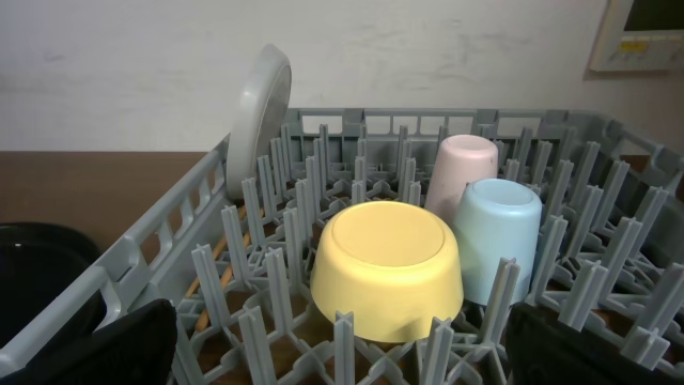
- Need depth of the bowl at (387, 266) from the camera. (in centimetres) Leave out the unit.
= 21.8
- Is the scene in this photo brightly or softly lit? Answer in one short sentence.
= The scene is softly lit, with fairly dim light towards the bottom of the photo.
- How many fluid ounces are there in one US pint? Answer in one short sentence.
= There are 16 US fluid ounces in one US pint.
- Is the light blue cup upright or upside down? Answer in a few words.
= Upside down
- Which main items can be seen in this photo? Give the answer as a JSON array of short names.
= ["grey dish rack", "yellow bowl", "pink cup", "light blue cup", "white plate", "black round object"]
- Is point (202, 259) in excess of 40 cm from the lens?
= No.
